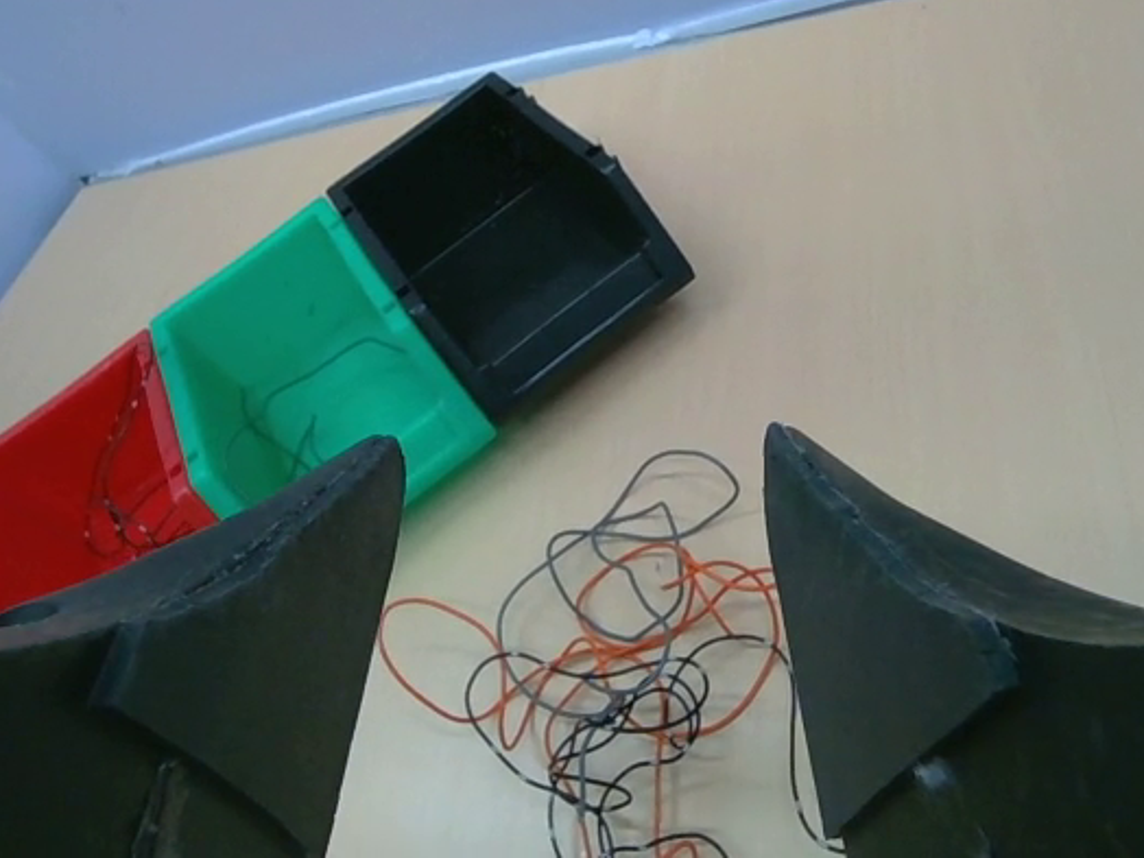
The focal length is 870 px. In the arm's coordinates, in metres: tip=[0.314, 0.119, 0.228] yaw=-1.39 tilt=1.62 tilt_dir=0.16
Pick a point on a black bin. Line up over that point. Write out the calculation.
Black bin: pixel (511, 236)
Spot straight below the gripper: (829, 780)
Offset right in the image: about -0.132 m
Offset up in the image: about 0.315 m
Image right, in the arm's axes = (cos(yaw), sin(yaw)) = (cos(-1.39), sin(-1.39)) = (0.180, -0.984)
Image up, in the arm's axes = (-sin(yaw), cos(yaw)) = (0.984, 0.180)
Move = offset right * image right + offset up * image up = -0.132 * (0.180, -0.984) + 0.315 * (0.984, 0.180) = (0.286, 0.187) m
New position = tip + move = (0.314, 0.119) + (0.286, 0.187) = (0.600, 0.306) m
Distance to move = sqrt(0.286^2 + 0.187^2) = 0.342 m
Lined up before moving (within 0.02 m)? 0.342 >= 0.02, so no
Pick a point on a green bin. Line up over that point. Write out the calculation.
Green bin: pixel (293, 356)
Spot straight below the gripper: (829, 780)
Offset right in the image: about -0.272 m
Offset up in the image: about 0.261 m
Image right, in the arm's axes = (cos(yaw), sin(yaw)) = (cos(-1.39), sin(-1.39)) = (0.180, -0.984)
Image up, in the arm's axes = (-sin(yaw), cos(yaw)) = (0.984, 0.180)
Move = offset right * image right + offset up * image up = -0.272 * (0.180, -0.984) + 0.261 * (0.984, 0.180) = (0.208, 0.315) m
New position = tip + move = (0.314, 0.119) + (0.208, 0.315) = (0.522, 0.434) m
Distance to move = sqrt(0.208^2 + 0.315^2) = 0.377 m
Lined up before moving (within 0.02 m)? 0.377 >= 0.02, so no
